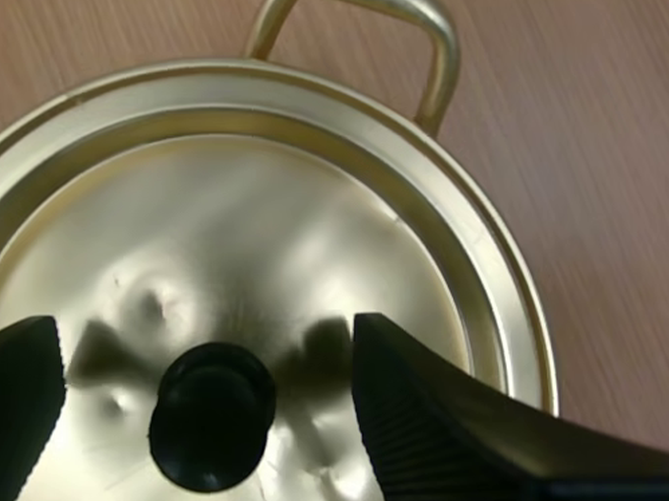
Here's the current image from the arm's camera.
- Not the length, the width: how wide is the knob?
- ~24 mm
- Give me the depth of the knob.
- ~105 mm
